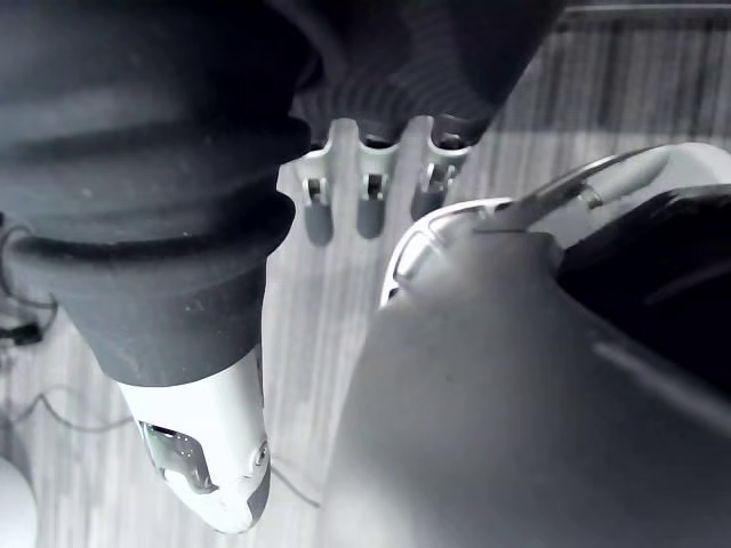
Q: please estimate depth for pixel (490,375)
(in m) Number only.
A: 0.129
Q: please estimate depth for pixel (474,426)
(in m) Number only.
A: 0.120
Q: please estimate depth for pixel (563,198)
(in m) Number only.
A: 0.141
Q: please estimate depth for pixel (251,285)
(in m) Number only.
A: 0.067
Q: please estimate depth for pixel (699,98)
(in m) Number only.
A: 0.463
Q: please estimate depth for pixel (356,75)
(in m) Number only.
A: 0.065
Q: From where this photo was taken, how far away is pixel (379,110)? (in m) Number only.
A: 0.078
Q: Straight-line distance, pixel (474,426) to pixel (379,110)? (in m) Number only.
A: 0.105
